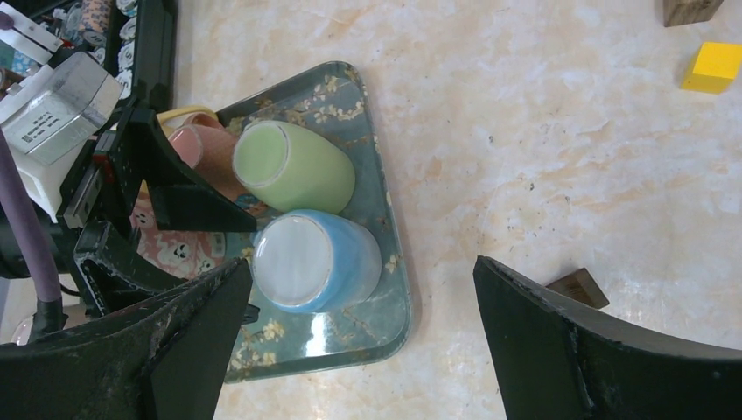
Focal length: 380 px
> Which side edge of the image does the small brown block near x=576, y=286 manage to be nearer to than the mug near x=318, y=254, right or left?
[A] left
[B] right
B
> Looking from the camera, should the label 'the small brown block near x=576, y=286 is on the right of the mug' be rejected?
[A] no
[B] yes
A
